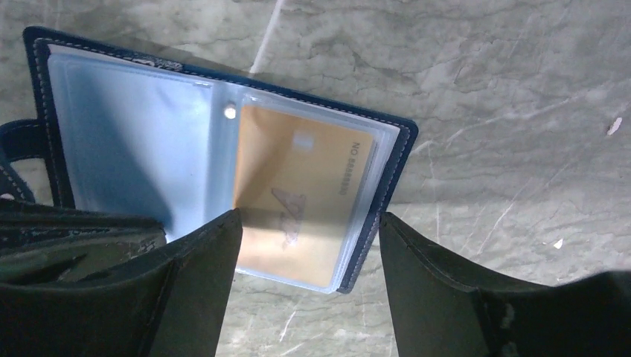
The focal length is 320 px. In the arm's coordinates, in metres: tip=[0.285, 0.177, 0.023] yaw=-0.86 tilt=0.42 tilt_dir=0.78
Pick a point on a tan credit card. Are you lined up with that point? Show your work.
Tan credit card: at (303, 155)
Going straight down, the gripper lands at: (309, 213)
Error right in the picture ≈ -0.002 m
Error up in the picture ≈ 0.030 m
Picture right, in the arm's axes = (cos(yaw), sin(yaw)) = (cos(-0.86), sin(-0.86)) = (0.652, -0.758)
Picture up, in the arm's axes = (-sin(yaw), cos(yaw)) = (0.758, 0.652)
Move = error right × picture right + error up × picture up = -0.002 × (0.652, -0.758) + 0.030 × (0.758, 0.652) = (0.021, 0.021) m
New position = tip + move = (0.285, 0.177) + (0.021, 0.021) = (0.306, 0.198) m
Distance to move = √(0.021² + 0.021²) = 0.030 m
Lined up (within 0.02 m)? 0.030 ≥ 0.02, so no
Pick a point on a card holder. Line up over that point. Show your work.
Card holder: at (184, 141)
Going straight down, the gripper lands at: (309, 213)
Error right in the picture ≈ -0.052 m
Error up in the picture ≈ 0.036 m
Picture right, in the arm's axes = (cos(yaw), sin(yaw)) = (cos(-0.86), sin(-0.86)) = (0.652, -0.758)
Picture up, in the arm's axes = (-sin(yaw), cos(yaw)) = (0.758, 0.652)
Move = error right × picture right + error up × picture up = -0.052 × (0.652, -0.758) + 0.036 × (0.758, 0.652) = (-0.007, 0.063) m
New position = tip + move = (0.285, 0.177) + (-0.007, 0.063) = (0.278, 0.240) m
Distance to move = √((-0.007)² + 0.063²) = 0.063 m
Already lined up (within 0.02 m)? 0.063 ≥ 0.02, so no
